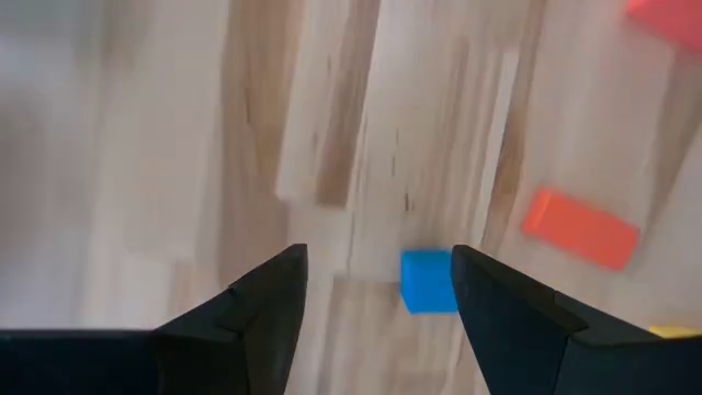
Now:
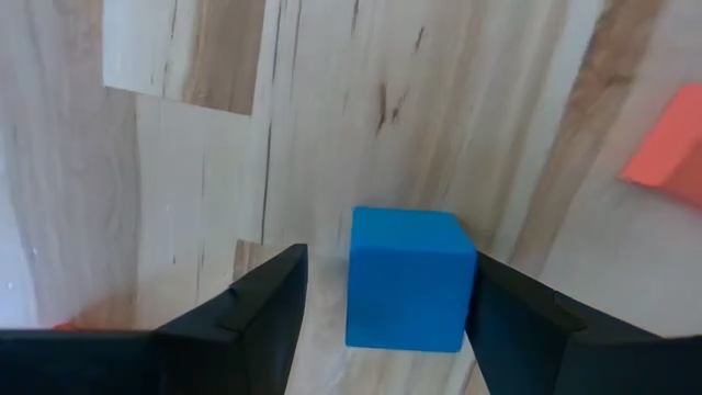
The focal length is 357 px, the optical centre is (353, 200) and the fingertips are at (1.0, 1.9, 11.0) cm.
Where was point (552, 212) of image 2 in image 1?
[493, 248]
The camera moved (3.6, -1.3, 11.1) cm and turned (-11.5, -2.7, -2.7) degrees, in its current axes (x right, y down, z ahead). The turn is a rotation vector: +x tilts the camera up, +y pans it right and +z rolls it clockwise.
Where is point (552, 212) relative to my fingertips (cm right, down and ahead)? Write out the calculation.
In image 1: (493, 248)
Lens distortion: small
With the camera's turn undone = (493, 248) rotated by (11.5, 2.7, 2.7) degrees = (511, 183)
Parallax in x = 511 - 552 = -41 px
Pixels from centre = 511 - 353 = 158 px
Depth = (focal length * move right - pixels from centre * move ahead) / parallax = (357 * 3.6 - 158 * 11.1) / (-41) = (1285.2 - 1753.8) / (-41) = -468.6 / (-41) = 11.4 cm
Right of the camera = (x - centre x) * depth / focal length = (552 - 353) * 11.4 / 357 = 6.4 cm
Down from the camera = (y - centre y) * depth / focal length = (212 - 200) * 11.4 / 357 = 0.4 cm
From the fingertips = (right, down, depth) - fingertips = (6.4, 0.4, 11.4) - (1.0, 1.9, 11.0) = (5.4, -1.5, 0.4) cm
Between the fingers? no
